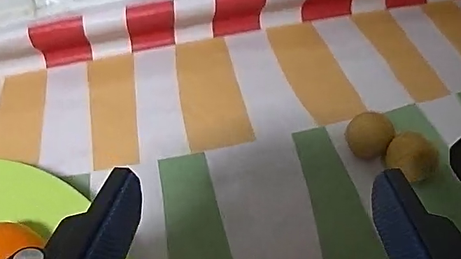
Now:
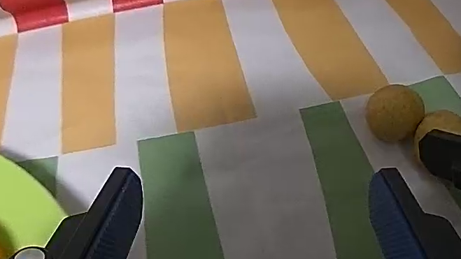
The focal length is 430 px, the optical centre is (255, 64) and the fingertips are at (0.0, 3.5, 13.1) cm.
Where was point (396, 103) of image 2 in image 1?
[370, 127]
